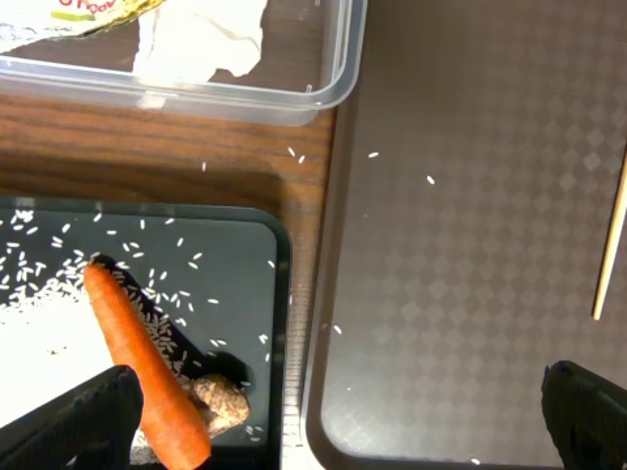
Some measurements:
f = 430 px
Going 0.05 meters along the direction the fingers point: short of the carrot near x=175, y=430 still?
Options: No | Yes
Yes
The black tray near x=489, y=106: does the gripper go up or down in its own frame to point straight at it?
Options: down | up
up
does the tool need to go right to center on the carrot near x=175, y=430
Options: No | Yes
No
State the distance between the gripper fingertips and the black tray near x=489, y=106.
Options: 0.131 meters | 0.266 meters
0.266 meters
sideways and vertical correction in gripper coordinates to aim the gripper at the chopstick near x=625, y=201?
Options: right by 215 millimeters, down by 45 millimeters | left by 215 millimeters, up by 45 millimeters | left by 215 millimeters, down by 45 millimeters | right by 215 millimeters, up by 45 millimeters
right by 215 millimeters, down by 45 millimeters
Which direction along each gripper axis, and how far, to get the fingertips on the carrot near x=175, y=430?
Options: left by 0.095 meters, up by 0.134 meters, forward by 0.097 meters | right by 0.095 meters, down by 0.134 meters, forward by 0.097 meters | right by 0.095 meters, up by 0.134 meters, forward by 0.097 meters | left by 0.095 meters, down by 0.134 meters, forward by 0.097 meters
left by 0.095 meters, down by 0.134 meters, forward by 0.097 meters
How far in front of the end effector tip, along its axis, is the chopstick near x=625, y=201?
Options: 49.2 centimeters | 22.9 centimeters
22.9 centimeters
